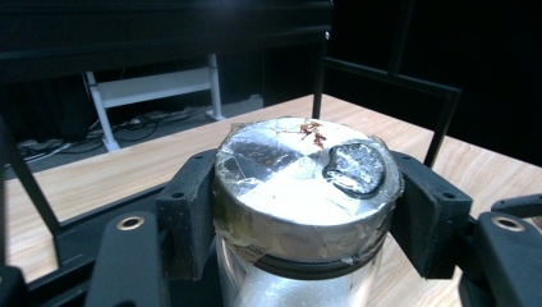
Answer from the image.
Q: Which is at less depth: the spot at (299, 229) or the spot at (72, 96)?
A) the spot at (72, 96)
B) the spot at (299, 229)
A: B
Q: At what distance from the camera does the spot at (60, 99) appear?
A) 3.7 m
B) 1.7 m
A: B
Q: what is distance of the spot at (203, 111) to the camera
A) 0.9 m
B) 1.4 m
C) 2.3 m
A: C
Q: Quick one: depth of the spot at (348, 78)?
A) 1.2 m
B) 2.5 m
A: A
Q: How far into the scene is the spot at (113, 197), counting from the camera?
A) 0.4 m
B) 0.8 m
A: A
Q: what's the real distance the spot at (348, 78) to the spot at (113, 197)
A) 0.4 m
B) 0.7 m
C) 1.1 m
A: C
